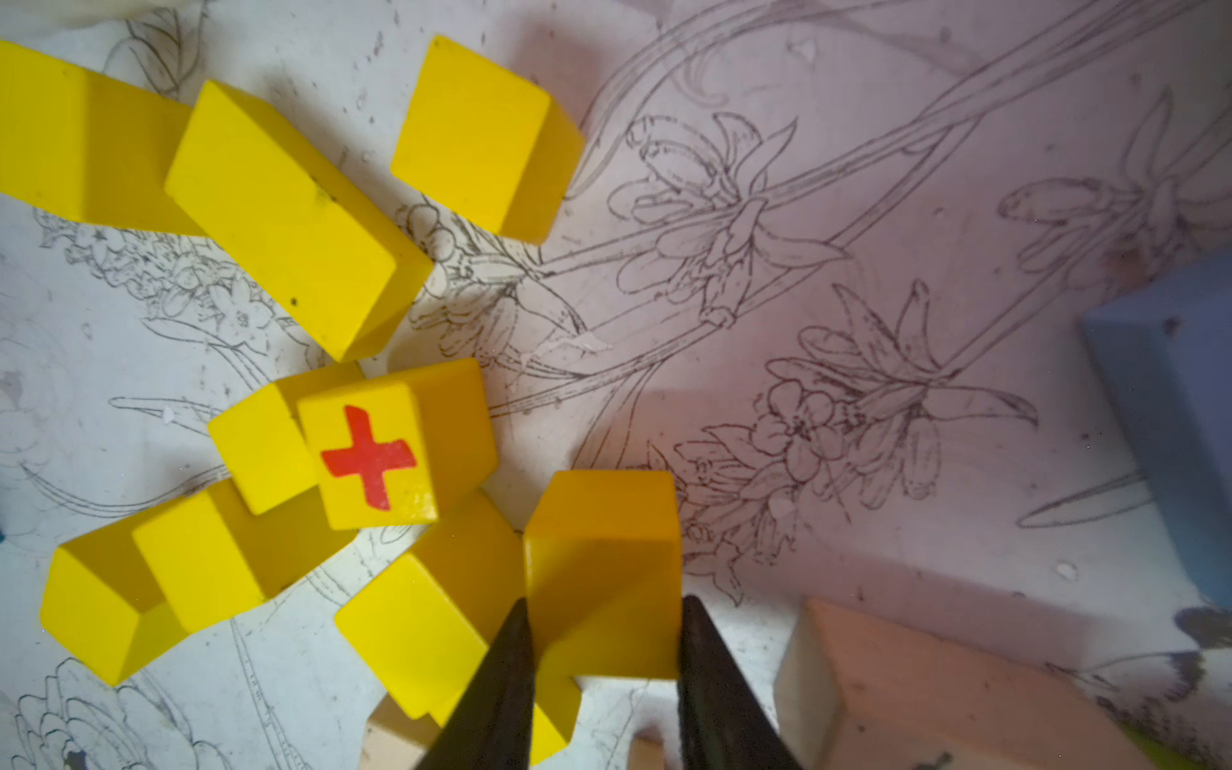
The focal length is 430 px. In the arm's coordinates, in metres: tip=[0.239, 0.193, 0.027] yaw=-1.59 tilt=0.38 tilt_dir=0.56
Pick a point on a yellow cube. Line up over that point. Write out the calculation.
Yellow cube: pixel (600, 534)
Spot straight below the gripper: (607, 624)
Offset right in the picture ≈ 0.001 m
Offset up in the picture ≈ 0.024 m
Picture right, in the arm's axes = (cos(yaw), sin(yaw)) = (cos(-1.59), sin(-1.59)) = (-0.019, -1.000)
Picture up, in the arm's axes = (-sin(yaw), cos(yaw)) = (1.000, -0.019)
Move = offset right · picture right + offset up · picture up = 0.001 · (-0.019, -1.000) + 0.024 · (1.000, -0.019) = (0.024, -0.001) m
Target = tip + move = (0.239, 0.193) + (0.024, -0.001) = (0.263, 0.192) m
Distance to move = √(0.024² + (-0.001)²) = 0.024 m
Lined up before the move (within 0.02 m)? 0.024 ≥ 0.02, so no
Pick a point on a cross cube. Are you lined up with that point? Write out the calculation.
Cross cube: pixel (372, 460)
Spot straight below the gripper: (607, 624)
Offset right in the picture ≈ -0.049 m
Offset up in the picture ≈ 0.034 m
Picture right, in the arm's axes = (cos(yaw), sin(yaw)) = (cos(-1.59), sin(-1.59)) = (-0.019, -1.000)
Picture up, in the arm's axes = (-sin(yaw), cos(yaw)) = (1.000, -0.019)
Move = offset right · picture right + offset up · picture up = -0.049 · (-0.019, -1.000) + 0.034 · (1.000, -0.019) = (0.035, 0.048) m
Target = tip + move = (0.239, 0.193) + (0.035, 0.048) = (0.274, 0.241) m
Distance to move = √(0.035² + 0.048²) = 0.059 m
Lined up (within 0.02 m)? 0.059 ≥ 0.02, so no
